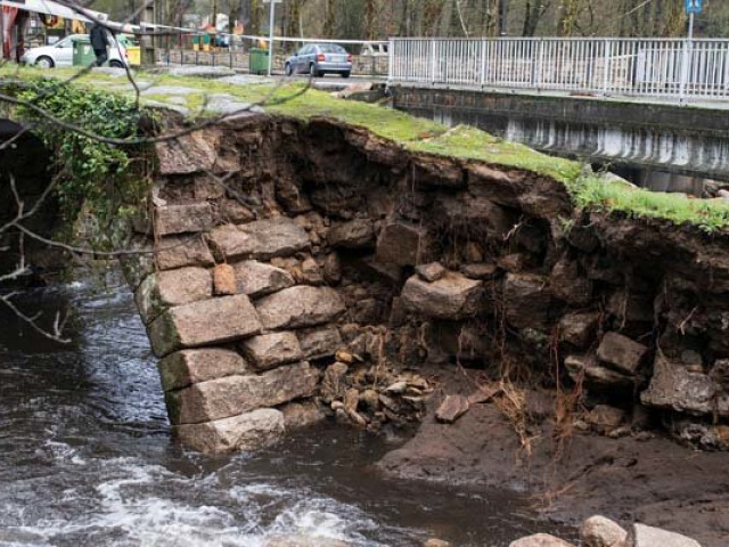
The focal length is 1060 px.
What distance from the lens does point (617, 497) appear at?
26.1 ft

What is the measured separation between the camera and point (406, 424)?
9.63 metres

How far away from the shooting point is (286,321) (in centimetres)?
1006

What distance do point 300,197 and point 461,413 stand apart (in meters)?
3.00

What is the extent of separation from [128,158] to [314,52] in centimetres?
1925

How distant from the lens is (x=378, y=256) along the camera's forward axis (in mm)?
10512

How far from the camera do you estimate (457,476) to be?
8.60 m

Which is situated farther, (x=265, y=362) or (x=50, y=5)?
(x=50, y=5)

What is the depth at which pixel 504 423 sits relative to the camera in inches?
358

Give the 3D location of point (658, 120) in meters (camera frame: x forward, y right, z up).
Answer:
(13.41, 3.71, 1.93)

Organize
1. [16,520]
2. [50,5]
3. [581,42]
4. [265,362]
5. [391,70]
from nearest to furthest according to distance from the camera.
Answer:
[16,520] → [265,362] → [50,5] → [581,42] → [391,70]

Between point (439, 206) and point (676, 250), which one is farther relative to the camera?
point (439, 206)

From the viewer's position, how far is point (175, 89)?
11939 mm

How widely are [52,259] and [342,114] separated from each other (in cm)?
722

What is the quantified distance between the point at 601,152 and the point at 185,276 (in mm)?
6934

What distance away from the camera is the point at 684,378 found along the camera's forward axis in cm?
823

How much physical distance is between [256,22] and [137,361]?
2611cm

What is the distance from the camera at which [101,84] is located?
1176cm

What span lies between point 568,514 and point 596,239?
89.5 inches

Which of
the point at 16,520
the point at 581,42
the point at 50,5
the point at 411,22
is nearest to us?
the point at 16,520

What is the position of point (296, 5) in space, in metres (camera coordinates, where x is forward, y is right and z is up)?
(34.50, -2.21, 8.76)

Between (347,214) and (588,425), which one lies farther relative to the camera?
(347,214)

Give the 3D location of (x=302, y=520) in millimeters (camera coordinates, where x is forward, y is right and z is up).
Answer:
(7930, -466, -1850)
